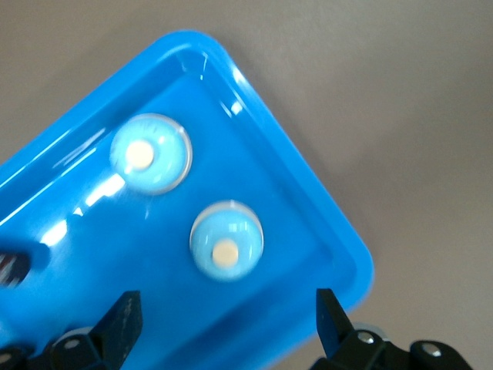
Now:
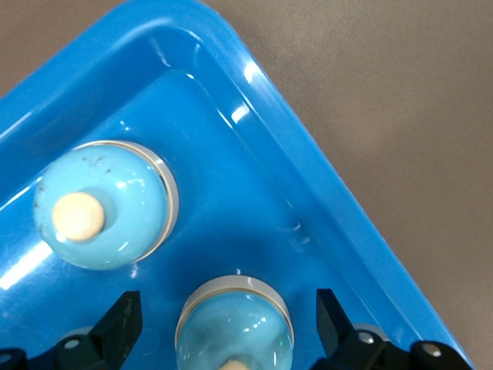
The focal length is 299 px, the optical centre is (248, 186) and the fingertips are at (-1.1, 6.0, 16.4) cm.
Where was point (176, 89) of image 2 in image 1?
[192, 86]
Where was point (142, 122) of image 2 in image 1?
[171, 105]
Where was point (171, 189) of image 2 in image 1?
[188, 145]
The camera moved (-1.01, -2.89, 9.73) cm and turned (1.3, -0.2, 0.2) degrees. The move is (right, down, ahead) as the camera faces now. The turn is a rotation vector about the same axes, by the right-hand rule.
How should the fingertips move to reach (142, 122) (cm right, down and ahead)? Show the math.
In image 1: (171, 105)
Lens distortion: small
Without the rotation = (171, 105) rotated by (-1.3, 0.2, -0.2) degrees = (172, 113)
Disparity in x = 172 - 142 = 30 px
Pixels from centre = 172 - 248 = -76 px
Depth = (focal length * move right - pixels from centre * move ahead) / disparity = (299 * (-1.01) - (-76) * 9.73) / 30 = (-301.99 - (-739.48)) / 30 = 437.49 / 30 = 14.6 cm
Right of the camera = (x - centre x) * depth / focal length = (142 - 248) * 14.6 / 299 = -5.2 cm
Down from the camera = (y - centre y) * depth / focal length = (122 - 186) * 14.6 / 299 = -3.1 cm
Offset = (right, down, depth) - fingertips = (-5.2, -3.1, 14.6) - (-1.1, 6.0, 16.4) = (-4.1, -9.1, -1.8) cm
Would the fingertips close on that exact spot? no
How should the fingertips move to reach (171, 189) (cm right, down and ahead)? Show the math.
In image 1: (188, 145)
Lens distortion: small
Without the rotation = (188, 145) rotated by (-1.3, 0.2, -0.2) degrees = (189, 152)
Disparity in y = 152 - 189 = -37 px
Pixels from centre = 152 - 186 = -34 px
Depth = (focal length * move down - pixels from centre * move ahead) / disparity = (299 * (-2.89) - (-34) * 9.73) / (-37) = (-864.11 - (-330.82)) / (-37) = -533.29 / (-37) = 14.4 cm
Right of the camera = (x - centre x) * depth / focal length = (171 - 248) * 14.4 / 299 = -3.7 cm
Down from the camera = (y - centre y) * depth / focal length = (189 - 186) * 14.4 / 299 = 0.1 cm
Offset = (right, down, depth) - fingertips = (-3.7, 0.1, 14.4) - (-1.1, 6.0, 16.4) = (-2.6, -5.9, -2.0) cm
Would the fingertips close on that exact spot? no
